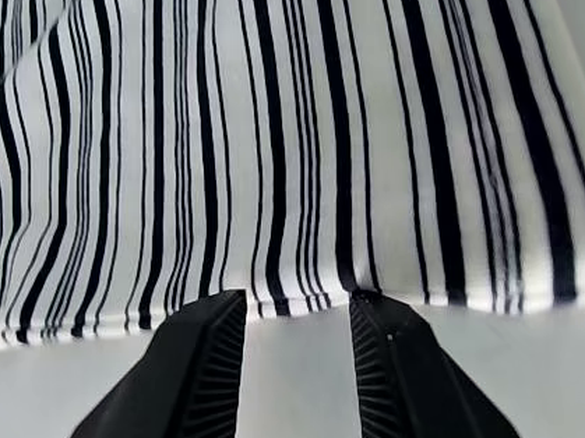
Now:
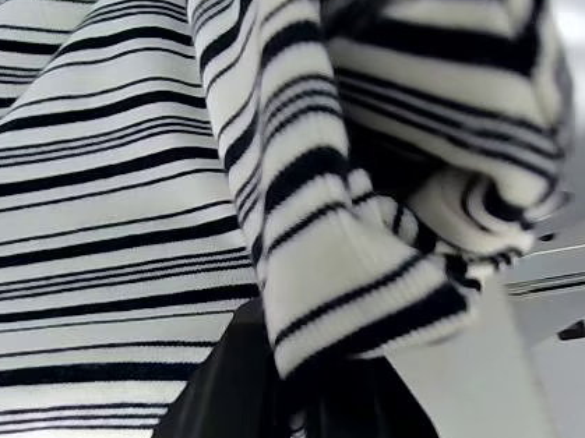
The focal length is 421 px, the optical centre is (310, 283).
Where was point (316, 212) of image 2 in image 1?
moved
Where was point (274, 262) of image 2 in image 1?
moved
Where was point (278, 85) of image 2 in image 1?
moved
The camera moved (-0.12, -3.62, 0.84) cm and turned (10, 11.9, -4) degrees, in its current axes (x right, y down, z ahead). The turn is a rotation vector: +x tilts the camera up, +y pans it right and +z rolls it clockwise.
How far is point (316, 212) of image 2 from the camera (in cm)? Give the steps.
In image 1: it moved, so can't triangulate
Depth ≈ 6.2 cm
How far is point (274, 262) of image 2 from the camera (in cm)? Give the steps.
In image 1: it moved, so can't triangulate
Depth ≈ 6.5 cm
